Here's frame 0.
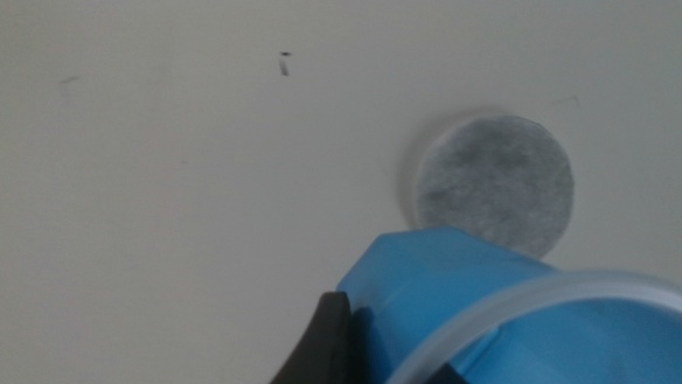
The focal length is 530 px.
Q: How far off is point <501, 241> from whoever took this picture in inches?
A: The camera is 11.4 inches from point <501, 241>.
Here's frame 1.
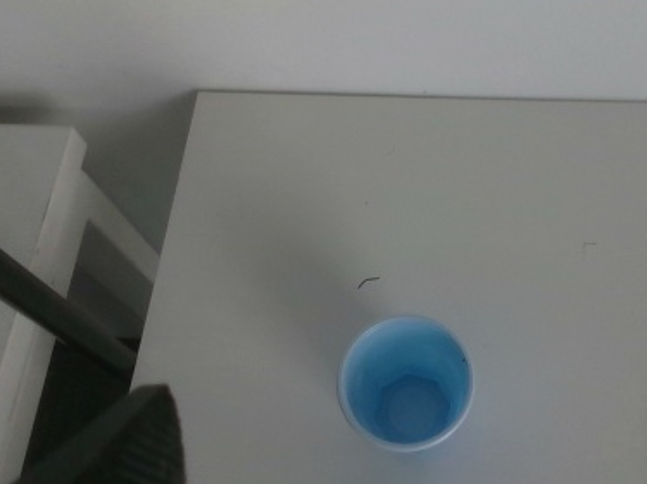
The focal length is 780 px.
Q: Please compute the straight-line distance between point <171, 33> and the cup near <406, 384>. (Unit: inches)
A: It comes to 11.4 inches.
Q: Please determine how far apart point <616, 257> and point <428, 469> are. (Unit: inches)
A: roughly 7.2 inches
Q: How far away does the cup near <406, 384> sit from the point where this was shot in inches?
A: 19.1 inches, roughly.
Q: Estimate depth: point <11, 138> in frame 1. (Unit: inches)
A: Somewhere near 24.1 inches.
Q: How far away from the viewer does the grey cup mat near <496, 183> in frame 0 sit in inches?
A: Somewhere near 11.4 inches.
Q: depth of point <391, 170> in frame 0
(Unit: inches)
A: 11.5 inches.
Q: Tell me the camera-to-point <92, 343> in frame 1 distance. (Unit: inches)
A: 18.4 inches.
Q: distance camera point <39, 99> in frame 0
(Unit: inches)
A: 11.0 inches or so.
